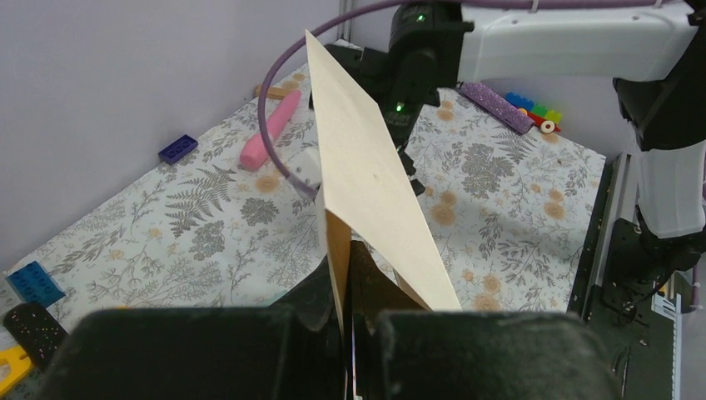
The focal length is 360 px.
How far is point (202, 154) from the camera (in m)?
0.660
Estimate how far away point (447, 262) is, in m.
0.575
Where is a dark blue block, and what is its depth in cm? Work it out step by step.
Pixel: (185, 145)
Opposite edges: (163, 160), (193, 138)
Apparent size = √((193 - 163)² + (160 - 138)²) = 37 px
Physical size ≈ 6.7 cm
Distance from the camera = focal length × physical size / apparent size = 360 × 6.7 / 37 = 65.2 cm
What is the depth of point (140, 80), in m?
0.532
